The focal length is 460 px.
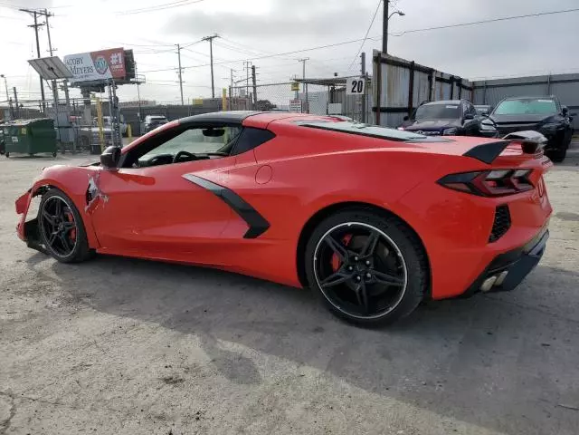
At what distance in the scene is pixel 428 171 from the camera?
252 centimetres

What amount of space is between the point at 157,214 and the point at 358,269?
1.66m

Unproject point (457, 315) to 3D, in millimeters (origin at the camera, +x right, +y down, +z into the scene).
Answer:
(1105, 646, 3025)

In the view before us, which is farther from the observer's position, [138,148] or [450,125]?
[450,125]

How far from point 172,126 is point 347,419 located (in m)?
2.57

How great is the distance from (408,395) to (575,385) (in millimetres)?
823

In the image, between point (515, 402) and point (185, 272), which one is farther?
point (185, 272)

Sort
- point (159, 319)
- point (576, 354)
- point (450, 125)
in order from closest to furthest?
1. point (576, 354)
2. point (159, 319)
3. point (450, 125)

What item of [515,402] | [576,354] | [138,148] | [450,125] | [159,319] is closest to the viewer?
[515,402]

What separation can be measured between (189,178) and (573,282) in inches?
118

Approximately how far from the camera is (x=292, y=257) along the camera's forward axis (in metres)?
3.01

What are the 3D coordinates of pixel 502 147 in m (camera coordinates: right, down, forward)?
(1.17, -0.39, 2.53)

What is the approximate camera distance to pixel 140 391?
226 centimetres

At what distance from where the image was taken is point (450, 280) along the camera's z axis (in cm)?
254

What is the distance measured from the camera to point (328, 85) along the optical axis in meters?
19.7

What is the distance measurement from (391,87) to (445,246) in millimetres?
12689

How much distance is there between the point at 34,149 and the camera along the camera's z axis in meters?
17.5

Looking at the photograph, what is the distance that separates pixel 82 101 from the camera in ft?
64.2

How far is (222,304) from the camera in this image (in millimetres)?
3271

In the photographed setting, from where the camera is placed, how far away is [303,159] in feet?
9.64

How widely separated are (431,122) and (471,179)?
365 inches

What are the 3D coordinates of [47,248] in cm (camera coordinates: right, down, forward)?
(-226, 29, 429)

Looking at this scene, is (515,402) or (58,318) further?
(58,318)
